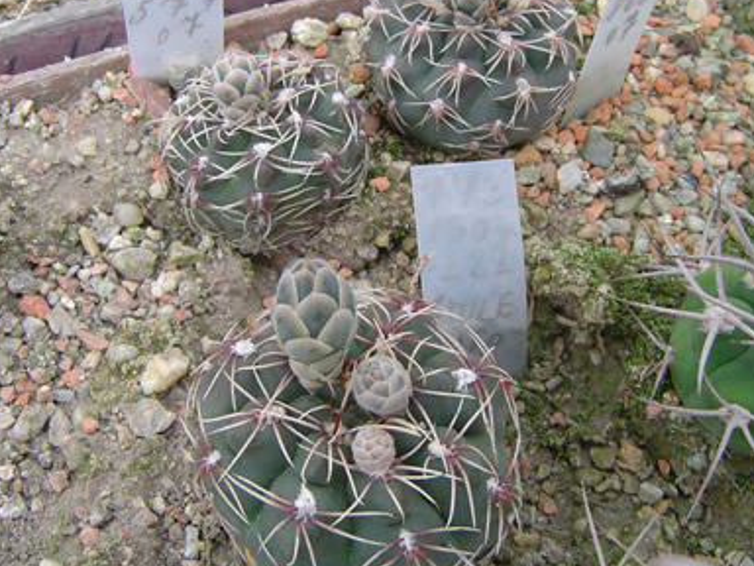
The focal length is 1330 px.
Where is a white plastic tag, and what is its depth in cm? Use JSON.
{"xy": [476, 250], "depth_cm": 32.1}
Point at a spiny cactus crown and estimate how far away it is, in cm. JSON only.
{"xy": [356, 449], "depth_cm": 25.4}
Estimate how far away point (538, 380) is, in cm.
34.1
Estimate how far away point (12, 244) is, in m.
0.349
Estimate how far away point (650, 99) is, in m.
0.392
